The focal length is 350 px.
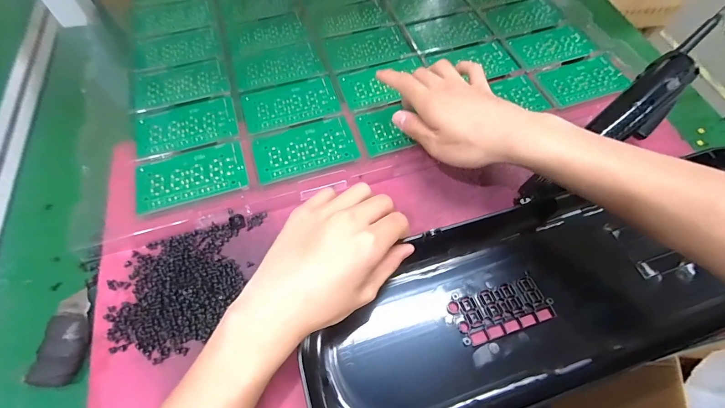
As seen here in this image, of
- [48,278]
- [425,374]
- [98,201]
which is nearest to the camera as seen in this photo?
[425,374]

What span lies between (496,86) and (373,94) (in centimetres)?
15.3

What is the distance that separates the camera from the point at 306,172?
14.03 inches

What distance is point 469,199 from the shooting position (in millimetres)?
357

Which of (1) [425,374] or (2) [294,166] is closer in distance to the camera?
(1) [425,374]

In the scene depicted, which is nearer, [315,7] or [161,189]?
[161,189]

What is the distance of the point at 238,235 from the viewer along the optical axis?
33.1cm

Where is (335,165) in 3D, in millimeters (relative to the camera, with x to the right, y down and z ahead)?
(-28, -40, 363)

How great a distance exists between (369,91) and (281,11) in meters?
0.200

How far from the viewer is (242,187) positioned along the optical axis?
34.4 cm

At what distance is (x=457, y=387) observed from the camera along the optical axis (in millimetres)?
272

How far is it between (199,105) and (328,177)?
175 millimetres

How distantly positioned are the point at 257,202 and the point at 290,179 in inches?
1.57

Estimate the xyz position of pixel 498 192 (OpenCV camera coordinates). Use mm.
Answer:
(141, -12, 361)

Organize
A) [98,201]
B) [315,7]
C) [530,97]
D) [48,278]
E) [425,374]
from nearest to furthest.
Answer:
[425,374] < [48,278] < [98,201] < [530,97] < [315,7]

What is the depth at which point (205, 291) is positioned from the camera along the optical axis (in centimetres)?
29.5

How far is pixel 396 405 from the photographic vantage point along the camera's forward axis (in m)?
0.268

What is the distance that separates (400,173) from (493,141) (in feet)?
0.357

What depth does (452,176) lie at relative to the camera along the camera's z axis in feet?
1.209

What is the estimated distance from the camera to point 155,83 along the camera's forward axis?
0.408 m

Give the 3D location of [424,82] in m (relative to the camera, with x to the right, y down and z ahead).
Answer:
(0.059, -0.116, 0.334)

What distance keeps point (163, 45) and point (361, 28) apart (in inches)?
10.08

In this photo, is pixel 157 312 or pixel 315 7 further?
pixel 315 7
